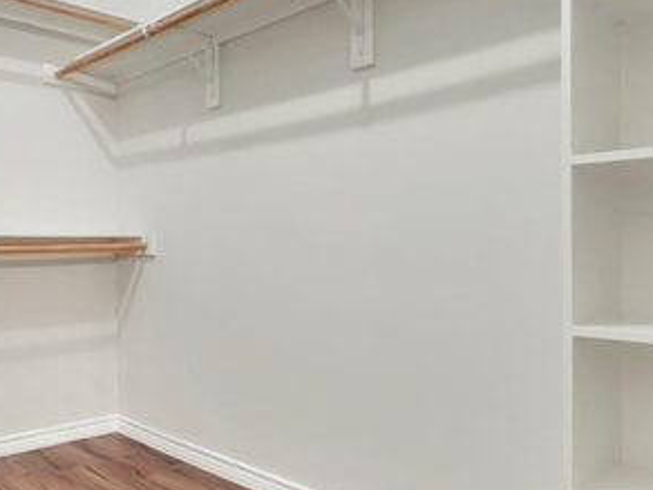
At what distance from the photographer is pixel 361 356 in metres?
1.93

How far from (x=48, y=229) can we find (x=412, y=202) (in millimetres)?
1698

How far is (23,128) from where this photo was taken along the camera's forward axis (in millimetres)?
2632

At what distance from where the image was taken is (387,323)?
1.86 meters

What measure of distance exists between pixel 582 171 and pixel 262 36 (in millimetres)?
1337

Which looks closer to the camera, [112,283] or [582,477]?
[582,477]

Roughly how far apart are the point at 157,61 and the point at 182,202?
1.98ft

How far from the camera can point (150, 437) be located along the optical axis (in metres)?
2.72

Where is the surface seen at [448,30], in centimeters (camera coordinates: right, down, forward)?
(32, -58, 174)

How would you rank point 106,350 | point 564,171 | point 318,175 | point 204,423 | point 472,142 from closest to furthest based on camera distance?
point 564,171, point 472,142, point 318,175, point 204,423, point 106,350

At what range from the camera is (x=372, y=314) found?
1902mm

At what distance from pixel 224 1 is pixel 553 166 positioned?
42.5 inches

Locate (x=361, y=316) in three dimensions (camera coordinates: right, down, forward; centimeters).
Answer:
(10, 21, 193)

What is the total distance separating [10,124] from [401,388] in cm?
195

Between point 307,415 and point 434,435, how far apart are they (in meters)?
0.48

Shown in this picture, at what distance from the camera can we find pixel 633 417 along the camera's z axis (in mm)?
1419

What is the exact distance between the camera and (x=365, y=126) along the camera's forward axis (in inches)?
75.8

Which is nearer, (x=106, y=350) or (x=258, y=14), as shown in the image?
(x=258, y=14)

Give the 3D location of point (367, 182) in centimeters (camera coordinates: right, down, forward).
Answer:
(12, -19, 192)

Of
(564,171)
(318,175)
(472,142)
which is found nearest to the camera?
(564,171)

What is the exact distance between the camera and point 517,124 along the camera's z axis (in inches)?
63.7

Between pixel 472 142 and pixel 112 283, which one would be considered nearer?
pixel 472 142

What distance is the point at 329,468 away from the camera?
2022mm
